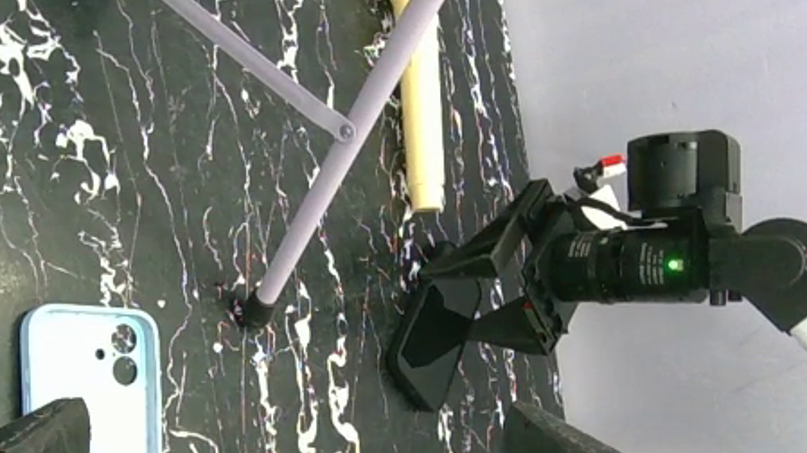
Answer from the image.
Does the end effector need a leftward or rightward shift to align with the phone near (x=90, y=353)?
A. right
B. left
B. left
if the hand moves 20 cm straight ahead, does it still fall short of the phone near (x=90, y=353)
A. No
B. Yes
A. No
